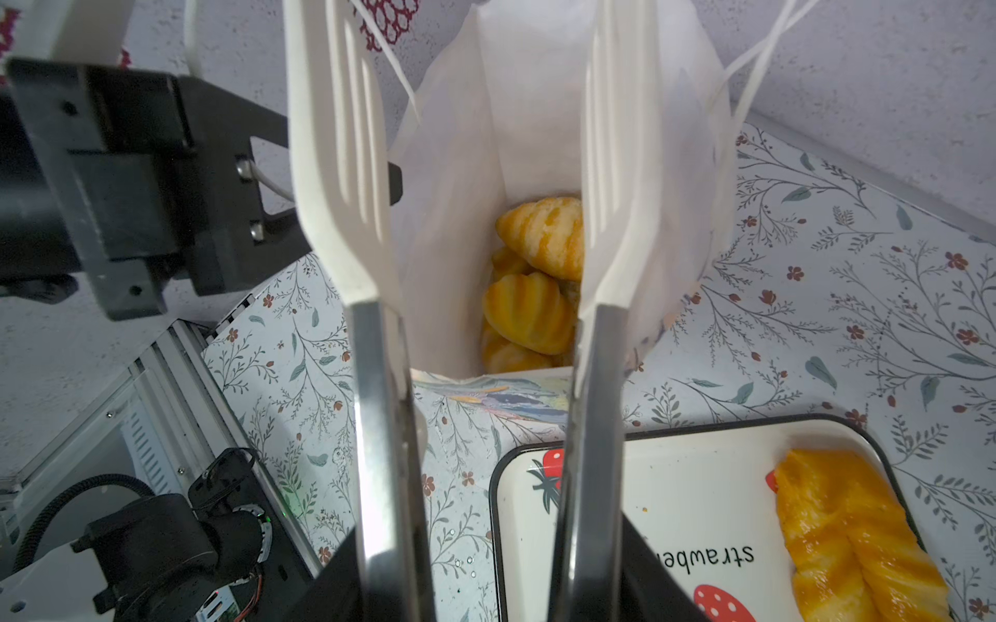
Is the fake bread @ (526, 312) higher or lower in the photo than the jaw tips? In the photo, the fake bread @ (526, 312) appears higher than the jaw tips.
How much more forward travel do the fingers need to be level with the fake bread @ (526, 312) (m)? Close to 0.198 m.
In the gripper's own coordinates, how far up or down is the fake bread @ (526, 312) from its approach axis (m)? Go 0.052 m down.
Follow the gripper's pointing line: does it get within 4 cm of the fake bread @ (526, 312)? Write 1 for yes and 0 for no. 0
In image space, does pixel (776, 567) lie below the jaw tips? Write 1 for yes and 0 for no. 1.
